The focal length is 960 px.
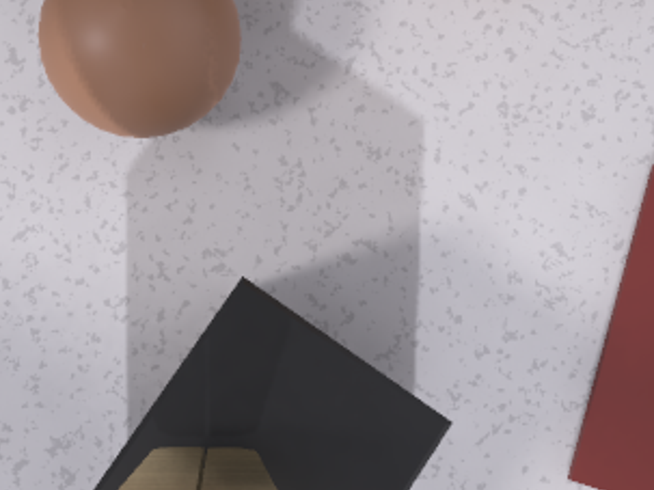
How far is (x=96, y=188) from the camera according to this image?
0.19m

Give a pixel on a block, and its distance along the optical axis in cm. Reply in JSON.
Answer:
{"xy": [296, 424], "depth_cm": 14.9}

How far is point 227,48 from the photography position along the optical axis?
16.7cm

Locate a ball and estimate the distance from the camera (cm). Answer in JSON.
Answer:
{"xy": [139, 35], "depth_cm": 15.6}

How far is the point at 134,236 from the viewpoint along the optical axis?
0.621 ft

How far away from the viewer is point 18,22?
192 millimetres
